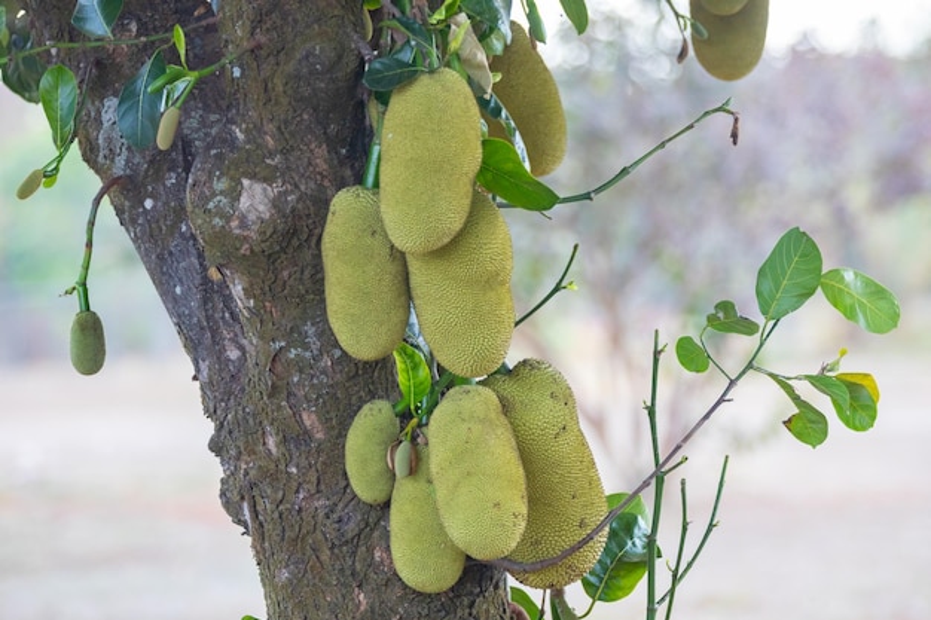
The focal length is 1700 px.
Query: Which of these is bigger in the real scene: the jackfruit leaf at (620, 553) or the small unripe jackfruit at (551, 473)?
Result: small unripe jackfruit
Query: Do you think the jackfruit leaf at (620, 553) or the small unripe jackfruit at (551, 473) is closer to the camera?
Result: small unripe jackfruit
